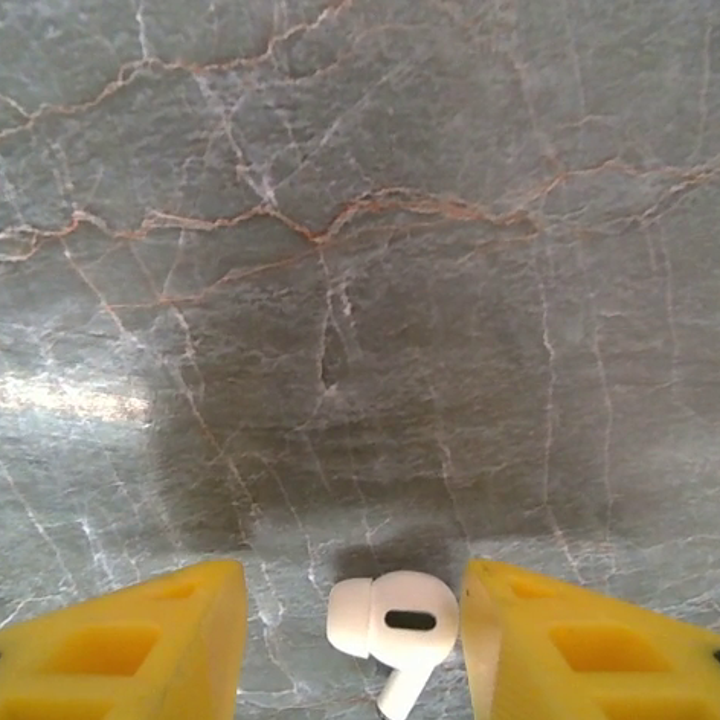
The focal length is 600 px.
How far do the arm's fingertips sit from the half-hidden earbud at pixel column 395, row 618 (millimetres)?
~11 mm
